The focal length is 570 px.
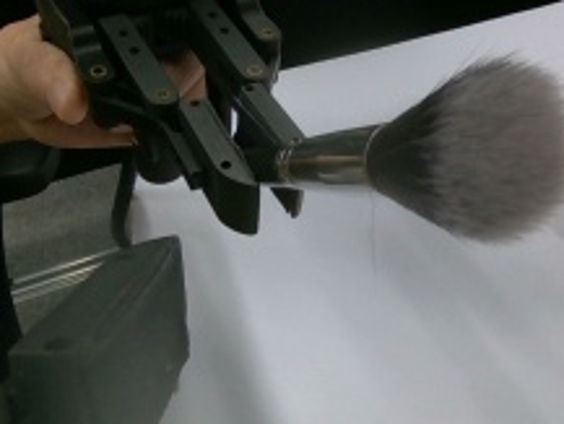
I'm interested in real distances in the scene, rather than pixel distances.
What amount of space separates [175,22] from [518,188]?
0.561 ft

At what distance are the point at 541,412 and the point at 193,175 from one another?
0.179m

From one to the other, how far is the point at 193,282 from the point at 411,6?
2.246ft

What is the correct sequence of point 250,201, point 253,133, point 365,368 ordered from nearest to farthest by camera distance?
point 250,201
point 253,133
point 365,368

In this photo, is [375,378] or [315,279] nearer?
[375,378]

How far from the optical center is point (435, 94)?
7.7 centimetres

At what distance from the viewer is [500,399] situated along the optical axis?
240 millimetres

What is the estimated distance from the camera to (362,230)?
347 mm

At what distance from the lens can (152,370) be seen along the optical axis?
8.2cm

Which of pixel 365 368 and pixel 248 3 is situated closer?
pixel 248 3

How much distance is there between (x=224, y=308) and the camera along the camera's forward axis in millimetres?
319

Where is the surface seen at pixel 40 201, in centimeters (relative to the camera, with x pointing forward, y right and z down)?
(174.3, -70.5, -2.9)

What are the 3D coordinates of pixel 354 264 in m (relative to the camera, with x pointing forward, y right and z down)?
(0.326, 0.043, 0.030)

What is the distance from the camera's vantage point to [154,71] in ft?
0.608

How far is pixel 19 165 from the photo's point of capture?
1.294 feet

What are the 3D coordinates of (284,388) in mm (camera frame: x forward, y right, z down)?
(268, 2, 85)

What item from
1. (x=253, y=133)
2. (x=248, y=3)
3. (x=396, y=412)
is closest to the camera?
(x=253, y=133)

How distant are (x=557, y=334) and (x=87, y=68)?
0.232 metres

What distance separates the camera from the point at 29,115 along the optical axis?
0.266m

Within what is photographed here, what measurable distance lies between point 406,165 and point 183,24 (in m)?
0.156

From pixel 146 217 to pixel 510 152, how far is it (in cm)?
35.3

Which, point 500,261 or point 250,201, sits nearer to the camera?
point 250,201

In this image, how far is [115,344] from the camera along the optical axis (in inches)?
2.81
